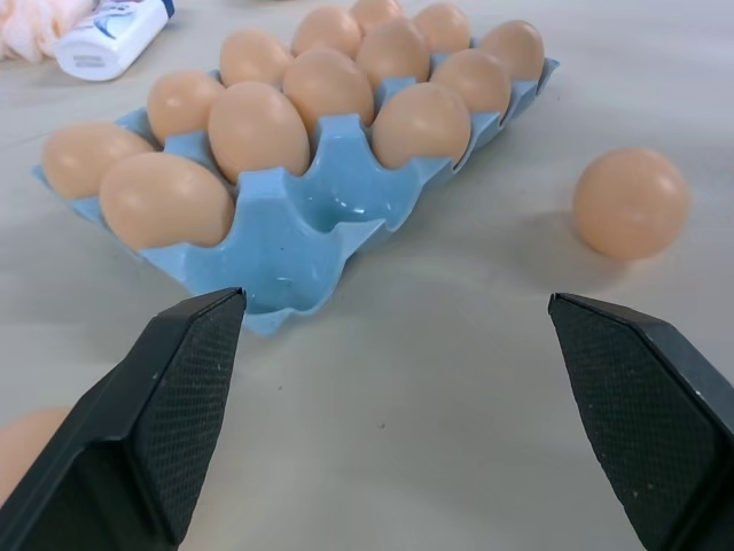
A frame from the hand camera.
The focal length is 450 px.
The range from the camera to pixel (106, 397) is 2.4 inches.
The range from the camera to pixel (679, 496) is 2.5 inches.
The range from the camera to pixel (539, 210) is 8.1 inches.
